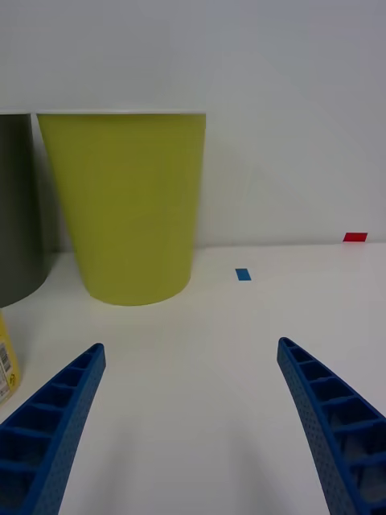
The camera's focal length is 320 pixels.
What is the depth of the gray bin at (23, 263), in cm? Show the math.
Physical span ~ 22.7 cm
Edge pixels: (23, 115), (23, 297)
Apparent span = 297 - 115 = 182 px
Depth = focal length * physical span / apparent span = 320 * 22.7 / 182 = 39.9 cm
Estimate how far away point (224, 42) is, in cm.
42.5
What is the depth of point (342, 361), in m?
0.319
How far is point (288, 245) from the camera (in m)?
0.583
